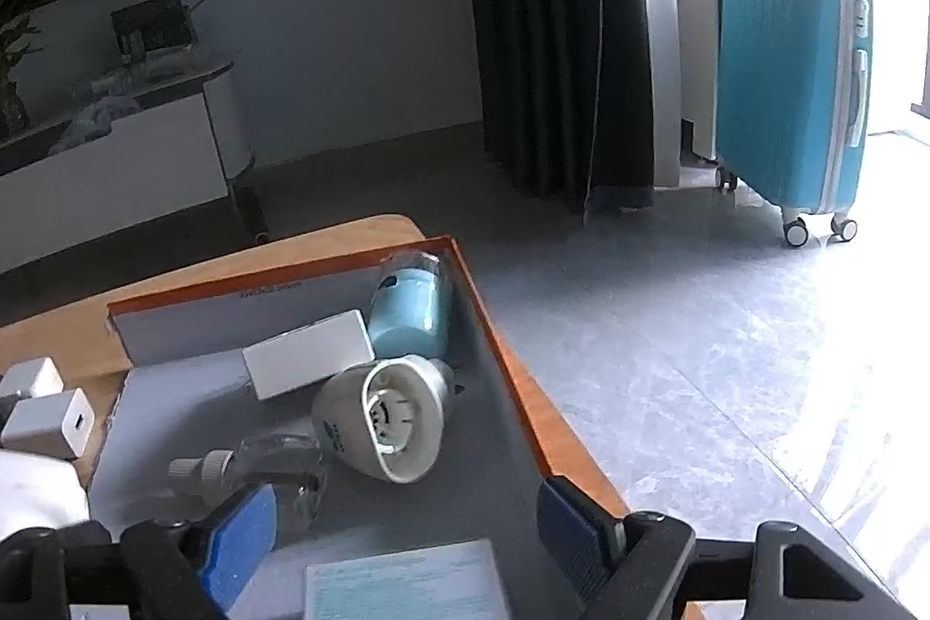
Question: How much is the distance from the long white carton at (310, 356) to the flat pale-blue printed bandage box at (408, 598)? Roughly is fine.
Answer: approx. 12 cm

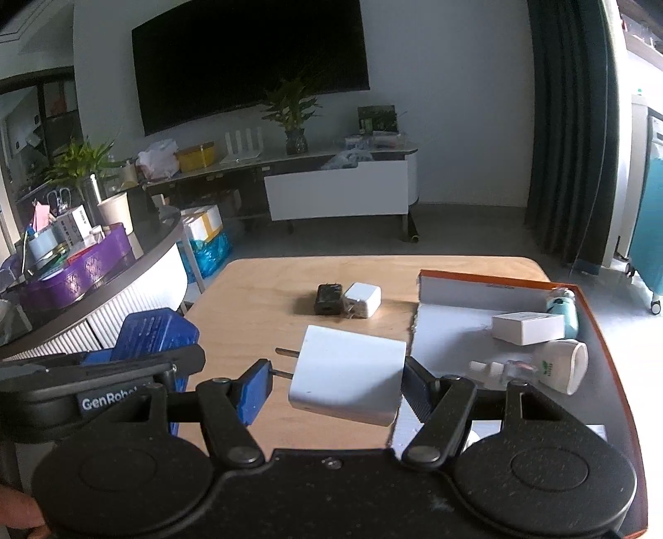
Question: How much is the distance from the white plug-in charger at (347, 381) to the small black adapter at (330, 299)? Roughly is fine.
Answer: approx. 30 cm

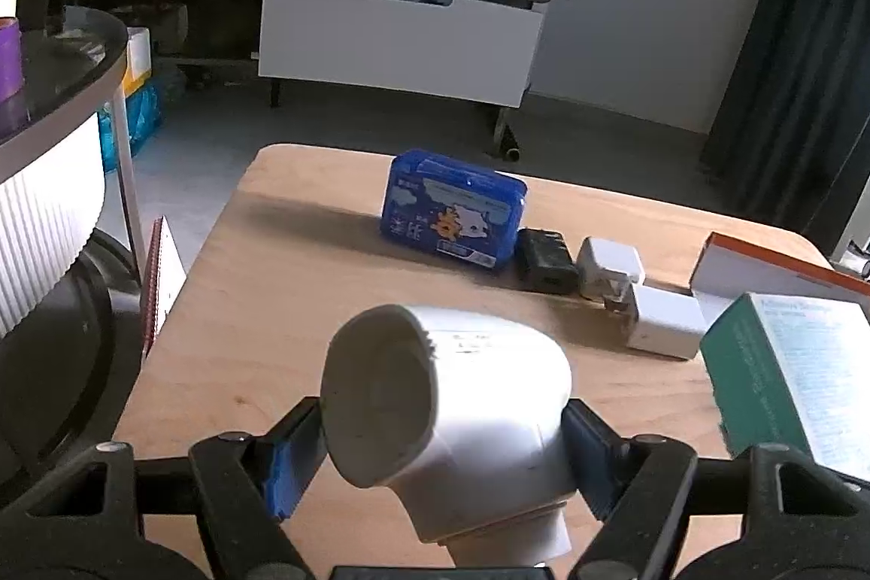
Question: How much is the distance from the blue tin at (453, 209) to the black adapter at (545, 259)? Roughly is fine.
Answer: approx. 6 cm

